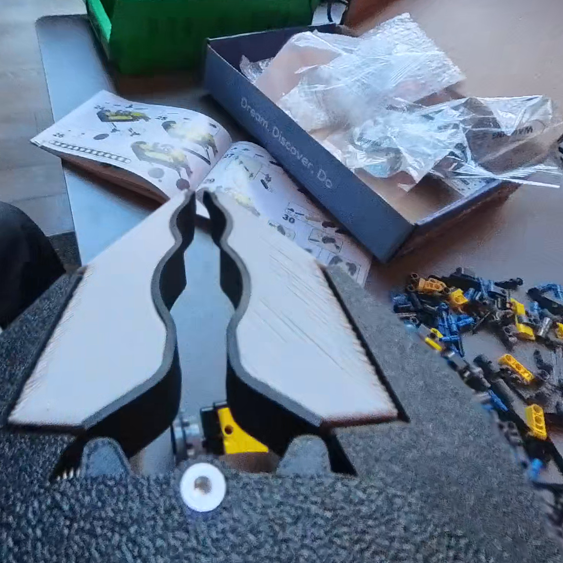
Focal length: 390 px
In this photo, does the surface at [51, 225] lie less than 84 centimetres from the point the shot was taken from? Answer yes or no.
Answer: No.
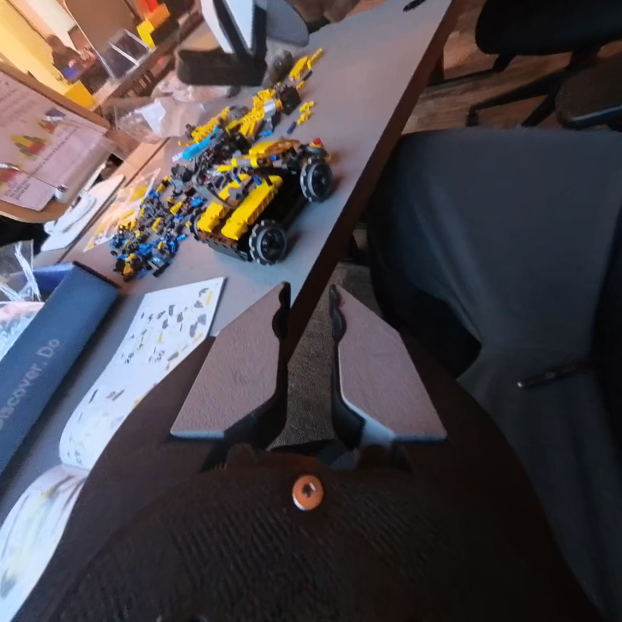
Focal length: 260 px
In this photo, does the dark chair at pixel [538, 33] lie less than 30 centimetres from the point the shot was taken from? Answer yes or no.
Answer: No.
